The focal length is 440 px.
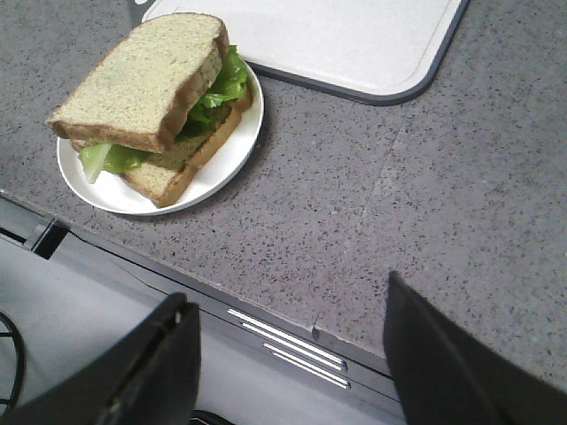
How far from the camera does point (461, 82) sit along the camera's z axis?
1.227ft

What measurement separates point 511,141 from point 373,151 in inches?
4.10

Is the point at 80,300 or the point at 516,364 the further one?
the point at 80,300

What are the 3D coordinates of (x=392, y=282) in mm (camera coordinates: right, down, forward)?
(29, 21, 115)

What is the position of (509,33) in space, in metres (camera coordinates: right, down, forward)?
(0.204, -0.150, 0.391)

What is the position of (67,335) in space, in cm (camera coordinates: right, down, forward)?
(-60.0, 37.5, 124.0)

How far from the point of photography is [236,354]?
111.5 cm

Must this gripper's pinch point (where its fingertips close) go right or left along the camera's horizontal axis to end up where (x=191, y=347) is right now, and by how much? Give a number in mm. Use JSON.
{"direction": "left", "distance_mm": 25}

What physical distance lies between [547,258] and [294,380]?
2.873ft

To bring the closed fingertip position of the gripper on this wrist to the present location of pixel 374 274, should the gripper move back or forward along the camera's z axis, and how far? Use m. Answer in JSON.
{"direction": "forward", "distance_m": 0.190}

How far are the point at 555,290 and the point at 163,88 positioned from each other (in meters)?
0.30

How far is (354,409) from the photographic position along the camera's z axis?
3.331ft

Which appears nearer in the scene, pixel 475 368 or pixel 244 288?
pixel 475 368

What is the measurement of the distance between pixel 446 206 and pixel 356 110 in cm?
11.4

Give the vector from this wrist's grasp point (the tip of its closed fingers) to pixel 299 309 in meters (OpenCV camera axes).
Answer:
(0.010, 0.043, 0.187)

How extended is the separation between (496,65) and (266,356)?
2.985 feet

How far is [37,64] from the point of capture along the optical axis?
18.59 inches

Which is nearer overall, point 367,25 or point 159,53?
point 159,53

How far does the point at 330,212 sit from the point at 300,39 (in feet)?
0.61

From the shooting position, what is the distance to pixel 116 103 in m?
0.33

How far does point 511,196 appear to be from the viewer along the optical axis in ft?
1.04

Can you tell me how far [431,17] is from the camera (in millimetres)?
406

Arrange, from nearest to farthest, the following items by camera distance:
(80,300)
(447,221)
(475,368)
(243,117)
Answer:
(475,368) < (447,221) < (243,117) < (80,300)

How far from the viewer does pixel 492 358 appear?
0.255 ft

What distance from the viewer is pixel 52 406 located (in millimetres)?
67

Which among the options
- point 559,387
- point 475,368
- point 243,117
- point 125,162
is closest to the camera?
point 475,368

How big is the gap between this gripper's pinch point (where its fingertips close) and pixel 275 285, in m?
0.20
